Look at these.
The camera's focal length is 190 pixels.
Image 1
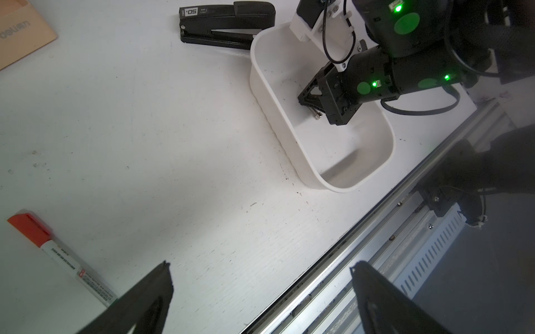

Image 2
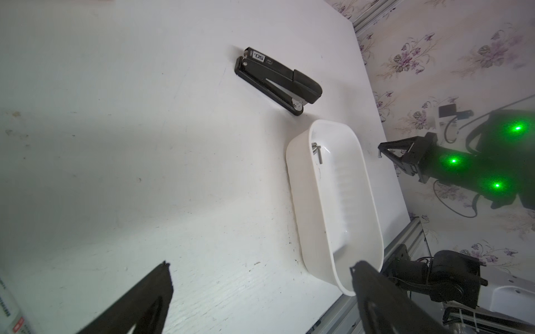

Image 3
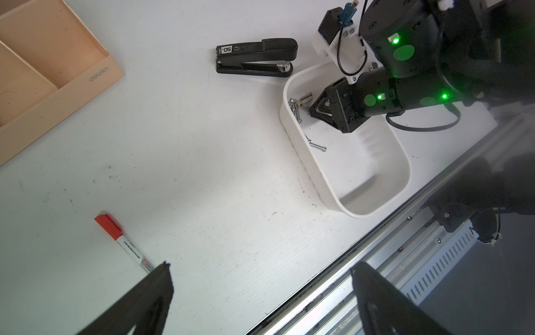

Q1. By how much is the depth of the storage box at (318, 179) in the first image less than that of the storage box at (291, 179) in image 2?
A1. 2.6 in

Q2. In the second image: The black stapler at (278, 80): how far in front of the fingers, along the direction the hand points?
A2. 10.9 in

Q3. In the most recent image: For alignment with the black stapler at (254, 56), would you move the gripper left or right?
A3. left

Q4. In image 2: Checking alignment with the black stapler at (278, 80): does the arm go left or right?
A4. right

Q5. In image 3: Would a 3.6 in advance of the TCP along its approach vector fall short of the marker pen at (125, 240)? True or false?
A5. true

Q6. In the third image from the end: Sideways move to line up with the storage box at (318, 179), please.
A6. right by 2.7 in

